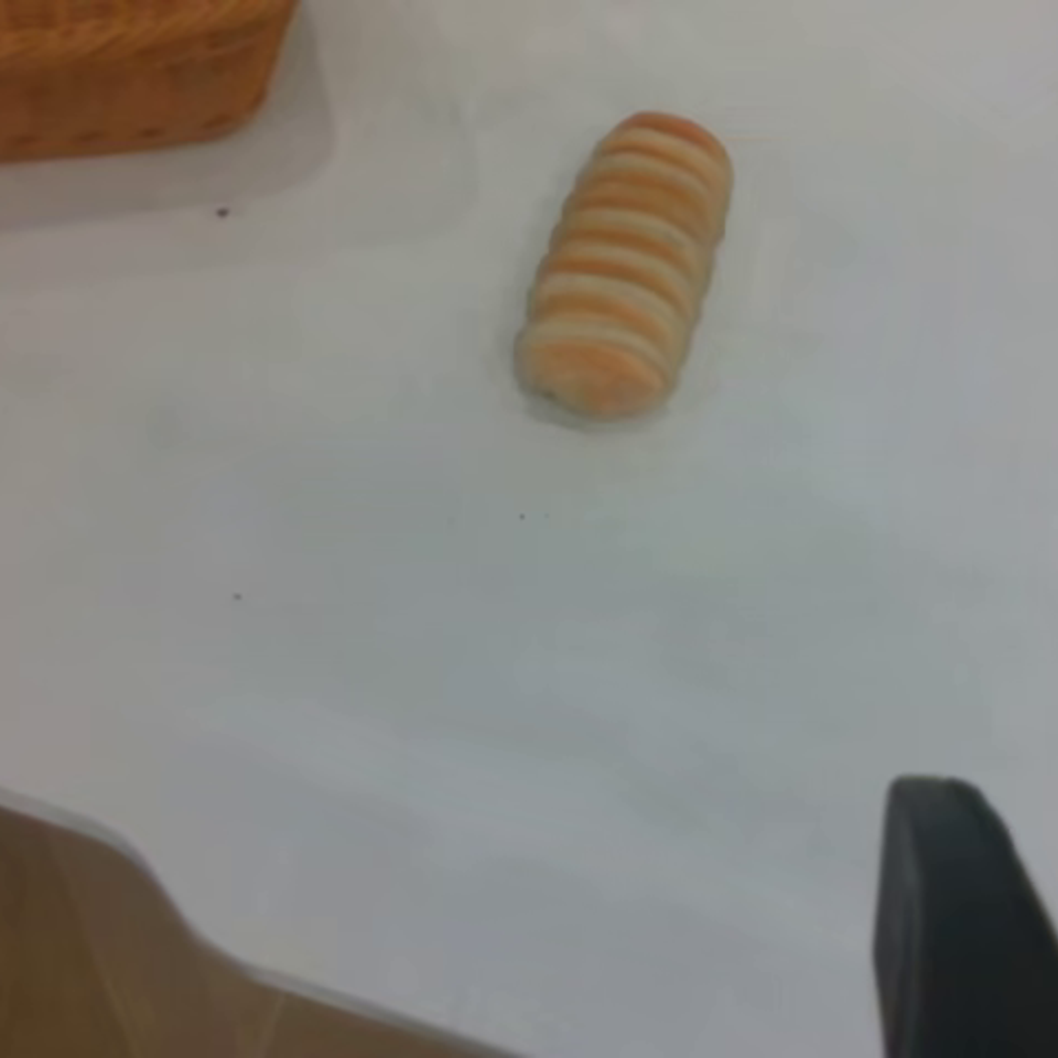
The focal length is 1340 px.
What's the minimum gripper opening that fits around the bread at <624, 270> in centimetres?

Approximately 6.3 cm

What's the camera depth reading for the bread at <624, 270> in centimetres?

Approximately 50.9 cm

